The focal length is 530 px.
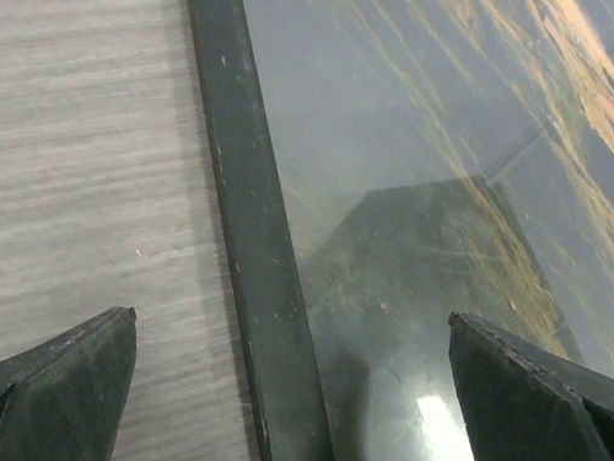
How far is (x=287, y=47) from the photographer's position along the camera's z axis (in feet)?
0.792

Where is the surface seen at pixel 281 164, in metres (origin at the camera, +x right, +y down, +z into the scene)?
(-0.010, -0.026, 0.215)

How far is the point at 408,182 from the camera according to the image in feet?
0.739

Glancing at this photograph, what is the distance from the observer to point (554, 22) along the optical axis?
28.1 cm

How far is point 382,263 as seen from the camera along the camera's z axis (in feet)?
0.679

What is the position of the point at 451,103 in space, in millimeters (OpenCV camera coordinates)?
(66, -58, 247)

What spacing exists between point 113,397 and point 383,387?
96 mm

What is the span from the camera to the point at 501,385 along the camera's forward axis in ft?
0.366

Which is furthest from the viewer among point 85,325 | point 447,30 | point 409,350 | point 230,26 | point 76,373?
point 447,30

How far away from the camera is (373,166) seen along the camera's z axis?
0.225m

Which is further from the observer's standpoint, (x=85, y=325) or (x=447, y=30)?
(x=447, y=30)

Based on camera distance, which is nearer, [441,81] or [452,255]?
[452,255]

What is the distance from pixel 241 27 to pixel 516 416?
197mm

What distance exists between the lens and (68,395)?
0.104m

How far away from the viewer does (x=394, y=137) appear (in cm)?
23.4

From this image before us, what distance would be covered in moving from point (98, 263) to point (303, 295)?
0.241 feet

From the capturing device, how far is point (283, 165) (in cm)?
21.5

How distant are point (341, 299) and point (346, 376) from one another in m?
0.029

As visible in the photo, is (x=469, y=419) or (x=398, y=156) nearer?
(x=469, y=419)

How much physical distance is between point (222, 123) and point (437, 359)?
124 mm

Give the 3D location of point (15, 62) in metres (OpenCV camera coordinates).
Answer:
(-0.115, -0.066, 0.210)

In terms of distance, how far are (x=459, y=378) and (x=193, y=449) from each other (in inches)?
3.43

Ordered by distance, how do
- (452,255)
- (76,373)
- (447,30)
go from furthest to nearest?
(447,30)
(452,255)
(76,373)
